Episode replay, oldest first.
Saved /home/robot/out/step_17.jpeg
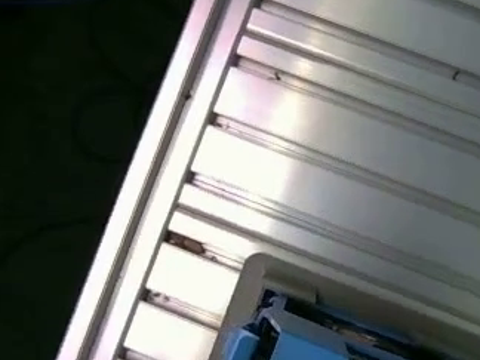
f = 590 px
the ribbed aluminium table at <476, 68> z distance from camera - 0.358 m.
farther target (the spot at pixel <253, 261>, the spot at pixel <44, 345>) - The spot at pixel <44, 345>.
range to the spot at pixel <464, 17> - 0.362 m.
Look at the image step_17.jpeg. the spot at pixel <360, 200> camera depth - 0.361 m.
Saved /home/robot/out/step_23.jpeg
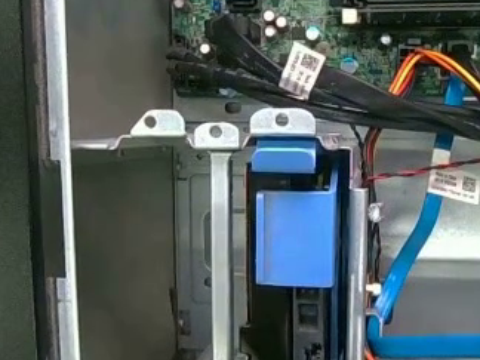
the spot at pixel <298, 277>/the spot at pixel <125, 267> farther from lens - The spot at pixel <125, 267>.
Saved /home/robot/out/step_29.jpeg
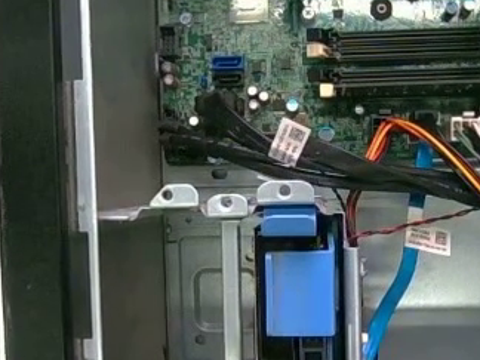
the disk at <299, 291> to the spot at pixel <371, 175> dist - 0.093 m.
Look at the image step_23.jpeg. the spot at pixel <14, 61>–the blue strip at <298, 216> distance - 0.083 m.
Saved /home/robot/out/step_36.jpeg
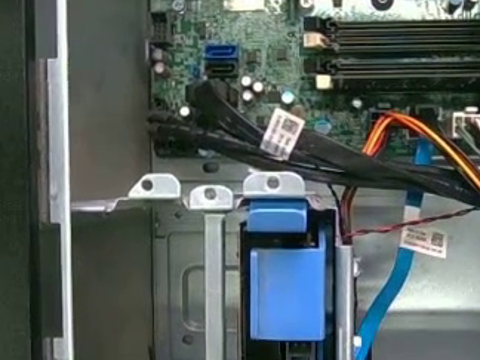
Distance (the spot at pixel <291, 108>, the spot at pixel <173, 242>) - 0.098 m.
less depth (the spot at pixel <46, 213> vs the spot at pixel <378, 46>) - The spot at pixel <46, 213>.
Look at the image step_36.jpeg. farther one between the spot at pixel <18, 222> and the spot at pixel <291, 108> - The spot at pixel <291, 108>.
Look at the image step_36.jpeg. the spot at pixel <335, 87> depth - 0.296 m.
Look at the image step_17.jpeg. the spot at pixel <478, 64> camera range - 0.358 m.
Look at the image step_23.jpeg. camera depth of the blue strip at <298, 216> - 0.158 m.
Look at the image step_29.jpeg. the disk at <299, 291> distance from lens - 0.178 m.
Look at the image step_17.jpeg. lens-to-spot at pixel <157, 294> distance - 0.381 m.
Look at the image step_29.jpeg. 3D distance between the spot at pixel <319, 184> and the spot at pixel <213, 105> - 0.061 m.
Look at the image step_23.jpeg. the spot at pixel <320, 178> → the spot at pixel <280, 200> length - 0.013 m.
